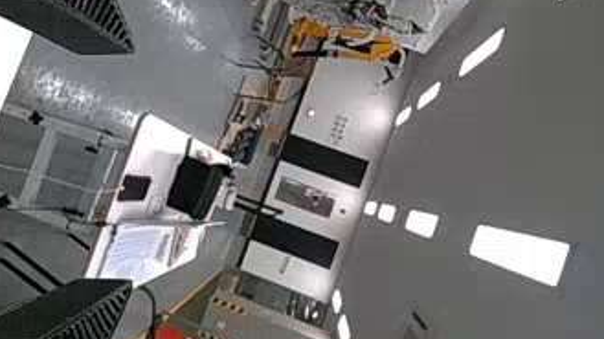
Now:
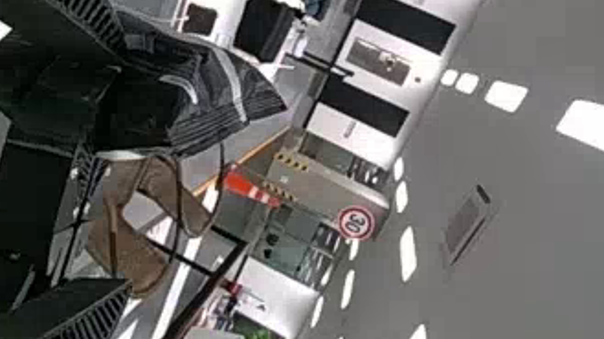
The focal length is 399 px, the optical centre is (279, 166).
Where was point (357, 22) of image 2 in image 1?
[281, 163]
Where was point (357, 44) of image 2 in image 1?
[283, 183]
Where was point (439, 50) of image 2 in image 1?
[358, 184]
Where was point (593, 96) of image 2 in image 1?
[492, 221]
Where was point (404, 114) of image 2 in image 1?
[335, 245]
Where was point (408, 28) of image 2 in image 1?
[328, 166]
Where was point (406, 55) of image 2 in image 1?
[329, 190]
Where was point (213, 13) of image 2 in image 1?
[147, 180]
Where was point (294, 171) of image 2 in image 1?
[231, 314]
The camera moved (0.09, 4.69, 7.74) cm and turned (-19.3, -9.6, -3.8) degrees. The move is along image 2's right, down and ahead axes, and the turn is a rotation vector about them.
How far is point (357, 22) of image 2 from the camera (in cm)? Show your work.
Same point in image 1: (281, 163)
Lens distortion: small
Without the rotation = (281, 163) rotated by (19.3, 9.6, 3.8) degrees = (356, 24)
Parallax in y = 24 - 22 = 2 px, too small to triangulate
Depth by eye ≈ 868.0 cm
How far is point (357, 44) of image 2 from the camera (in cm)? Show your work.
Same point in image 1: (283, 183)
Lens distortion: small
Without the rotation = (283, 183) rotated by (19.3, 9.6, 3.8) degrees = (356, 47)
Parallax in y = 47 - 44 = 3 px, too small to triangulate
Depth by eye ≈ 874.0 cm
